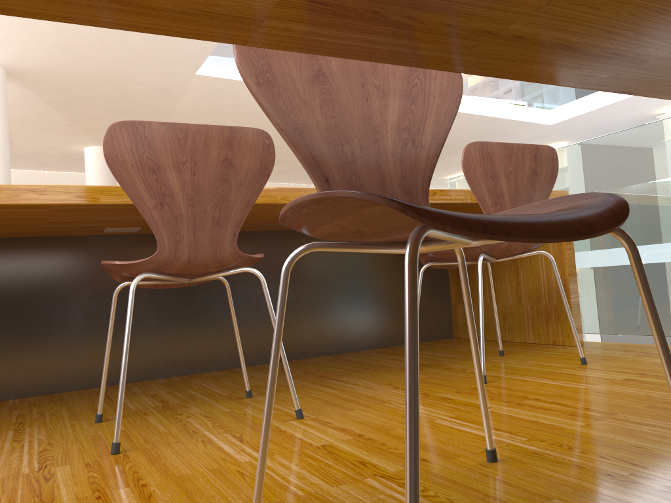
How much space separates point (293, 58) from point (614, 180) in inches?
69.8

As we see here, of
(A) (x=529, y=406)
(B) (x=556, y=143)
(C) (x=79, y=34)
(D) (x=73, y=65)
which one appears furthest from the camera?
(B) (x=556, y=143)

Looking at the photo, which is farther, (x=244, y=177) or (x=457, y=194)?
(x=457, y=194)

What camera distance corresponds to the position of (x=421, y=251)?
28.8 inches

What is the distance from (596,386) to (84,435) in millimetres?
1258

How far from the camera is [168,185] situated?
1.28m

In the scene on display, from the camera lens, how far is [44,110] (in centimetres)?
692

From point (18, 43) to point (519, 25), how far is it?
19.2 ft

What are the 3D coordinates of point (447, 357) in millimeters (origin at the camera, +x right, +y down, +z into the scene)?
(424, 402, 2207)

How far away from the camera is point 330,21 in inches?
21.7

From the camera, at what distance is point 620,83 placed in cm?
81

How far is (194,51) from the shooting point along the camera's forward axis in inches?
231

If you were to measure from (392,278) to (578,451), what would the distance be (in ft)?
5.84

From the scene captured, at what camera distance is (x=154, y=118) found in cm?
759

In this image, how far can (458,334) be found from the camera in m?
2.84

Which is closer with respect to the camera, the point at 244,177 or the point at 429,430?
the point at 429,430

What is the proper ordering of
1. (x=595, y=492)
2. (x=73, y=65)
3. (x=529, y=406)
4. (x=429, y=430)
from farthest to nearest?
(x=73, y=65) → (x=529, y=406) → (x=429, y=430) → (x=595, y=492)

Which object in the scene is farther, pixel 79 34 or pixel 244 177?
pixel 79 34

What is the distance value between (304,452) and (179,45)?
5.41 m

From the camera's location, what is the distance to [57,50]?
18.1 ft

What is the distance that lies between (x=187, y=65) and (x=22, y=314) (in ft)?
15.4

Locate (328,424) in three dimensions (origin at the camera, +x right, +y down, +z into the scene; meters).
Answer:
(-0.02, 0.38, 1.28)

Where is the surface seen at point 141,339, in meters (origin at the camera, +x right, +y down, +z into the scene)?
(-0.73, 0.33, 2.19)
